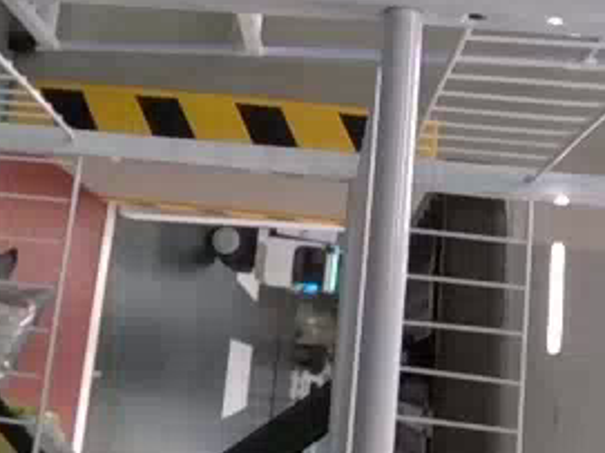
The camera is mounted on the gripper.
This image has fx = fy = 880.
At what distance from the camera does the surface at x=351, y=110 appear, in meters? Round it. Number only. 1.58
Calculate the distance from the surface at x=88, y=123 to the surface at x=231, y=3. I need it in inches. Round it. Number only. 55
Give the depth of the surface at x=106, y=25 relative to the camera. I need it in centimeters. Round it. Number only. 163
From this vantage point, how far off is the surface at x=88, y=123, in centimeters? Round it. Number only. 160
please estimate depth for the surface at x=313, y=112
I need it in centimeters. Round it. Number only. 159
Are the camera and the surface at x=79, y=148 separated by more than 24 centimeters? yes
